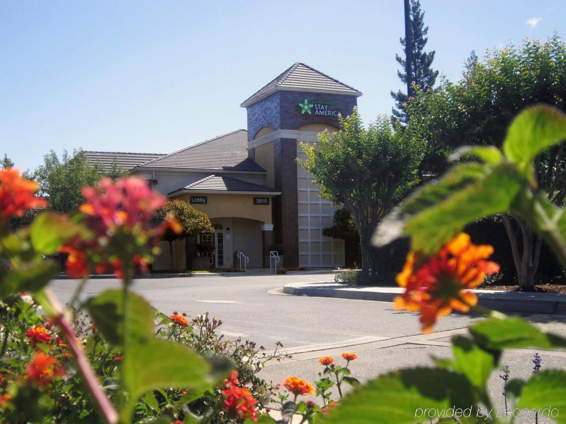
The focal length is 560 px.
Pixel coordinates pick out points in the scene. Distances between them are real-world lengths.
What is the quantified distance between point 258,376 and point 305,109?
84.0 ft

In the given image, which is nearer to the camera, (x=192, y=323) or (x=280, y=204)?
(x=192, y=323)

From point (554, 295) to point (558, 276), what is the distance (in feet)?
12.3

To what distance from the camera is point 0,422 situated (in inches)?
46.8

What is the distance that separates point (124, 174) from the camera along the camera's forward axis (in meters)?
31.3

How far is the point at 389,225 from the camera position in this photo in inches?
18.7

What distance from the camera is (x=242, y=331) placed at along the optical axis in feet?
27.1

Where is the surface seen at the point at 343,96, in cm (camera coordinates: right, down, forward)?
(336, -645, 3136)

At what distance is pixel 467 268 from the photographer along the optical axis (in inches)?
21.0

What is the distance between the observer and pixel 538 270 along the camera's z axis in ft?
45.3

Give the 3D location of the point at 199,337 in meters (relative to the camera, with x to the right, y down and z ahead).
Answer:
(-0.54, 0.81, 3.62)

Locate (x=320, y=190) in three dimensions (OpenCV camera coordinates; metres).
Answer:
(1.42, -0.80, 21.41)

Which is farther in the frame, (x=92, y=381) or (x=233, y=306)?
(x=233, y=306)

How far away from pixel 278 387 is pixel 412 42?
39469 millimetres

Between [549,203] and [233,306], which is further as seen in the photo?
[233,306]

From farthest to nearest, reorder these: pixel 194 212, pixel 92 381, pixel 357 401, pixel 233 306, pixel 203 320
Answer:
pixel 194 212 → pixel 233 306 → pixel 203 320 → pixel 357 401 → pixel 92 381

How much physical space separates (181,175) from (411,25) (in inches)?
789

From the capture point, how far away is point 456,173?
1.58 feet

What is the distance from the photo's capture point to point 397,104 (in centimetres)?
4094

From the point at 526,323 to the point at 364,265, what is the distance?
664 inches

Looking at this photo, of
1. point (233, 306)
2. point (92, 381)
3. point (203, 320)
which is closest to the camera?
point (92, 381)

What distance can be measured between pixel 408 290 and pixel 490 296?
427 inches

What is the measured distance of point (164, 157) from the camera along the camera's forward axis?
31.7 m
